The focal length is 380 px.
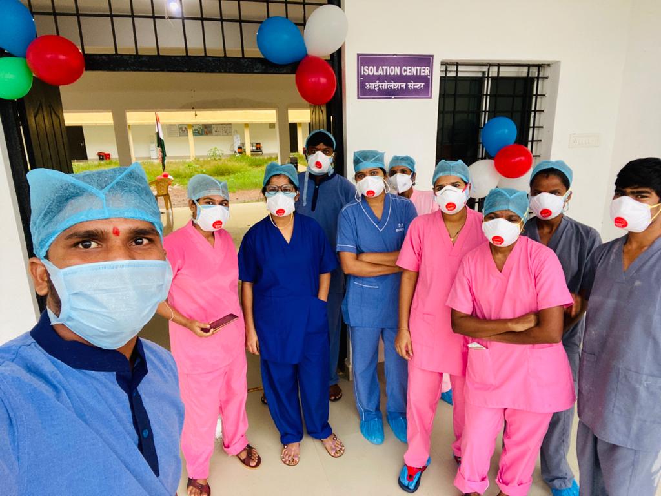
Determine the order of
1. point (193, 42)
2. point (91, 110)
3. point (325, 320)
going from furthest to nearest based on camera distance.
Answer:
point (91, 110), point (193, 42), point (325, 320)

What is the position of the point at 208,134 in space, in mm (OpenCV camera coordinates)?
(-4941, -4600, 15414)

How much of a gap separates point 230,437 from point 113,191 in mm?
1818

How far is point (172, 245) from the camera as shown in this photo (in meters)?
1.85

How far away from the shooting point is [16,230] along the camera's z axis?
2361mm

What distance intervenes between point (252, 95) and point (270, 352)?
26.7 ft

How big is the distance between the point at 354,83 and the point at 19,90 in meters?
1.97

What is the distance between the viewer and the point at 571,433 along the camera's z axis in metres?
2.45

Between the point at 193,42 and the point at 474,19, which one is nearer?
the point at 474,19

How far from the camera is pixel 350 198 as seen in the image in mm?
2568

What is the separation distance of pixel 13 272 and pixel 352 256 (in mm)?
2153

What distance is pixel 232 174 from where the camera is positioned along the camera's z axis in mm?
14391

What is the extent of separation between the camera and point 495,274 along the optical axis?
1.63 meters

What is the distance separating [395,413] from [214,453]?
114 centimetres

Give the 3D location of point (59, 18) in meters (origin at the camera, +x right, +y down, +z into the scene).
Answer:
(-3.29, -2.78, 4.61)

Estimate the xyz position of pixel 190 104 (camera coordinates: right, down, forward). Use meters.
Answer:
(-3.20, -3.26, 8.66)

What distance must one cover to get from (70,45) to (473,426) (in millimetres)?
2819

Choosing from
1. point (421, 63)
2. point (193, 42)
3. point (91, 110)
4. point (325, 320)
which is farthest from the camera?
point (91, 110)

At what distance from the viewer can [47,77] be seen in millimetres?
2053

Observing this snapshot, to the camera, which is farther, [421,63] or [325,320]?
[421,63]

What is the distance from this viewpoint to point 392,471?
2.11 metres

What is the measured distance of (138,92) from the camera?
8.35 meters
